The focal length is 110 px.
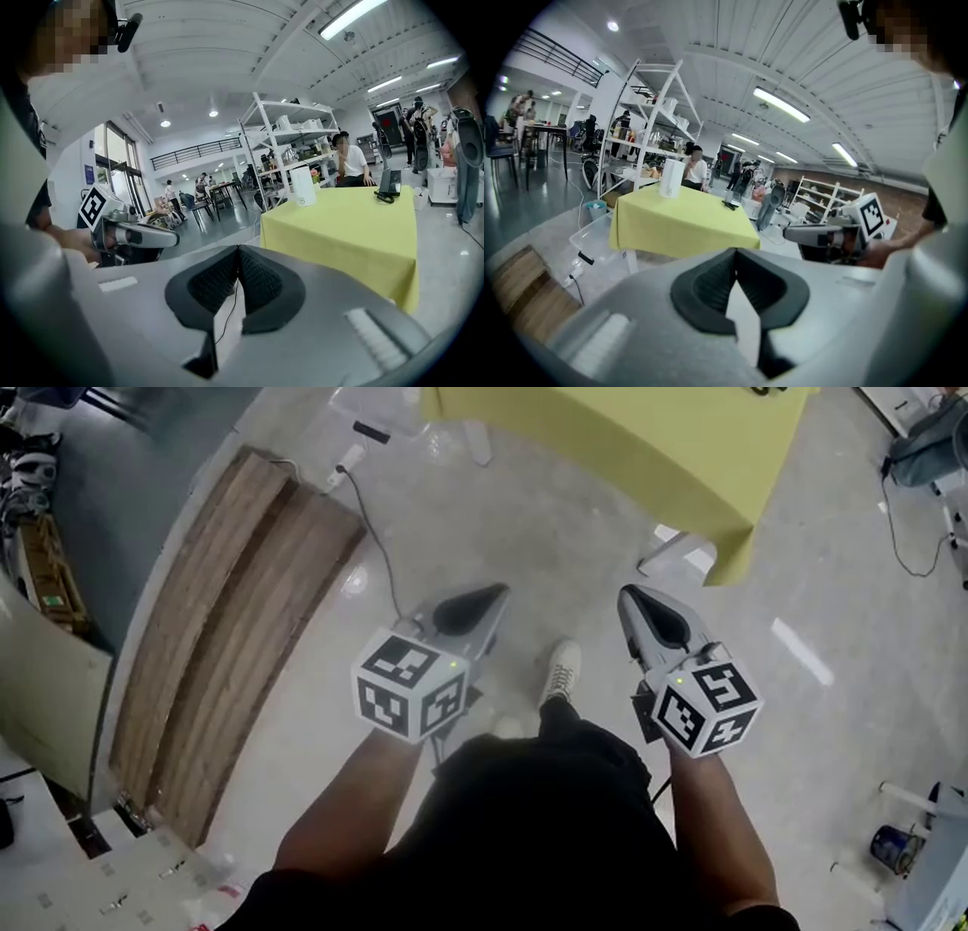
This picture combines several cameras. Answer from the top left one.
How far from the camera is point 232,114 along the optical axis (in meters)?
6.490

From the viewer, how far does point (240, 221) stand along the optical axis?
83.70 inches

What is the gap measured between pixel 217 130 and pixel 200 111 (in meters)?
1.761

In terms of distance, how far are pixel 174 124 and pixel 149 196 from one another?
4253 millimetres

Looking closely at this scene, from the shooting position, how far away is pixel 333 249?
0.330m

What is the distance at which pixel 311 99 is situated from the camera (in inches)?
102.03

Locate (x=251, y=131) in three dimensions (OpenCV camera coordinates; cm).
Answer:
(68.1, -328.4, 602.0)

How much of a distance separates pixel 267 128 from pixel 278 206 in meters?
0.894

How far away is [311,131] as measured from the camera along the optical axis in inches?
57.41

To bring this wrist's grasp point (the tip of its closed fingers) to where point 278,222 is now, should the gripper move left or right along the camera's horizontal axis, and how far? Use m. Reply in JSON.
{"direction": "right", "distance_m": 0.229}

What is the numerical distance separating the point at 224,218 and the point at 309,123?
2.608m

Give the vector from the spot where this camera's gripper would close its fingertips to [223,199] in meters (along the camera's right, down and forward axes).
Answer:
(-0.518, 0.276, 3.473)

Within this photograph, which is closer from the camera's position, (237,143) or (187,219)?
(187,219)

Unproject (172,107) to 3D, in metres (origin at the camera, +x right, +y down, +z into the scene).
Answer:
(-3.089, -3.800, 4.149)

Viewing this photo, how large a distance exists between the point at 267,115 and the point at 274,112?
0.367ft

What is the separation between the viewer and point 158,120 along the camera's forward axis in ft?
15.232

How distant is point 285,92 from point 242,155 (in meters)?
4.950

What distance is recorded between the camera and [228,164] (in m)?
7.045

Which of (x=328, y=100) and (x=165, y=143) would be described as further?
(x=165, y=143)

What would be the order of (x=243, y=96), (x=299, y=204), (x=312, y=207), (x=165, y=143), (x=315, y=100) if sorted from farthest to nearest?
(x=165, y=143) > (x=243, y=96) > (x=315, y=100) > (x=299, y=204) > (x=312, y=207)

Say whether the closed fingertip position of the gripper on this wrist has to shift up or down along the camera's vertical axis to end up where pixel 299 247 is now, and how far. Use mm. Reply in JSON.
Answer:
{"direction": "down", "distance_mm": 239}

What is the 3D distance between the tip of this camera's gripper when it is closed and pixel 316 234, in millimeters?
452

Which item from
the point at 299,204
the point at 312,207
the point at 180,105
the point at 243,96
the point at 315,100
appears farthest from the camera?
the point at 243,96

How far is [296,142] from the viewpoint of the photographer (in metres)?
2.156

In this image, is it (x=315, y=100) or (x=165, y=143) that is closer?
(x=315, y=100)

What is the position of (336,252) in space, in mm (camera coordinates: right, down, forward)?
(354, 229, 315)

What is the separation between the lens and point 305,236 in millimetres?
458
